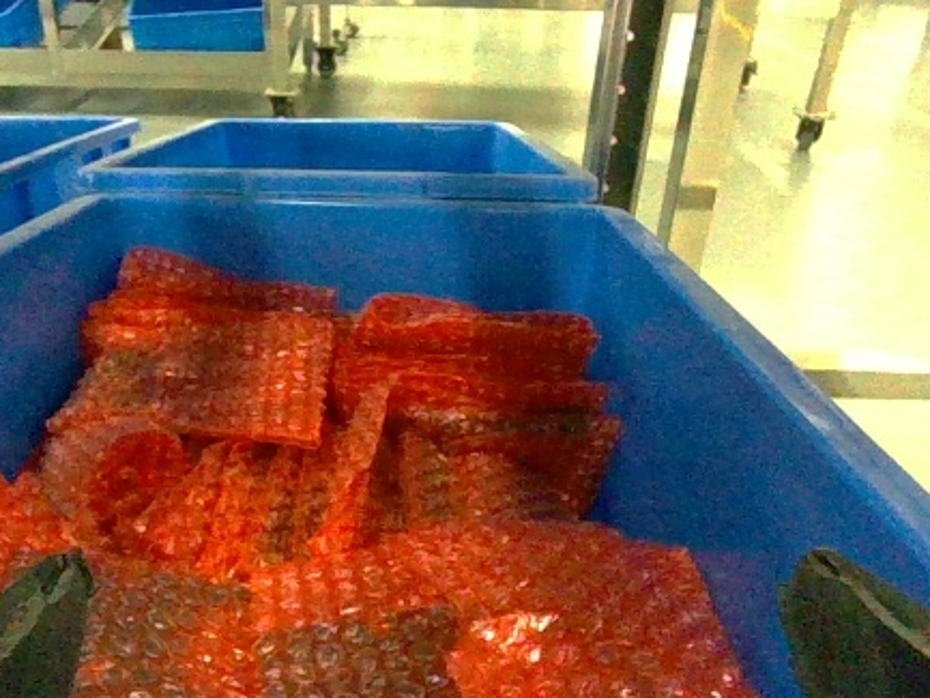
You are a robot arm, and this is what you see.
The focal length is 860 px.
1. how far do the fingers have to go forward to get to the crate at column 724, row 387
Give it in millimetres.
192
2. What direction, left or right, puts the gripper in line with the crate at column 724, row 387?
right
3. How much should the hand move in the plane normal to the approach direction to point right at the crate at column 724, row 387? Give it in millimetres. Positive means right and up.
(123, -86)
